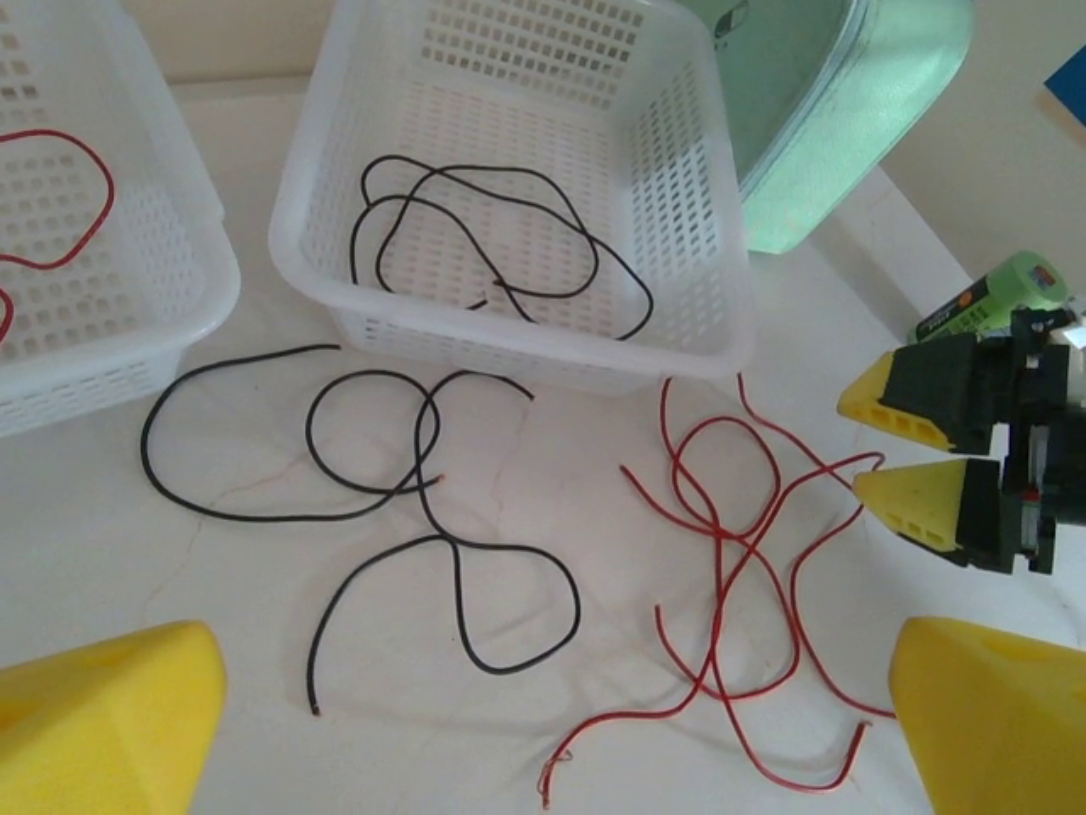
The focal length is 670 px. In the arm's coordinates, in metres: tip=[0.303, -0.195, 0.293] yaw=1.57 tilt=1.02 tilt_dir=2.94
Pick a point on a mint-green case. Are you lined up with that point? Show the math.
Mint-green case: pixel (827, 77)
Where the gripper would land if lowered vertically: (378, 758)
Gap right in the image ≈ 0.202 m
Gap up in the image ≈ 0.351 m
Image right, in the arm's axes = (cos(yaw), sin(yaw)) = (cos(1.57), sin(1.57)) = (0.001, 1.000)
Image up, in the arm's axes = (-sin(yaw), cos(yaw)) = (-1.000, 0.001)
Move = gap right * image right + gap up * image up = 0.202 * (0.001, 1.000) + 0.351 * (-1.000, 0.001) = (-0.351, 0.202) m
Target = tip + move = (0.303, -0.195) + (-0.351, 0.202) = (-0.048, 0.007) m
Distance to move = sqrt((-0.351)^2 + 0.202^2) = 0.405 m
Lined up (within 0.02 m)? 0.405 >= 0.02, so no
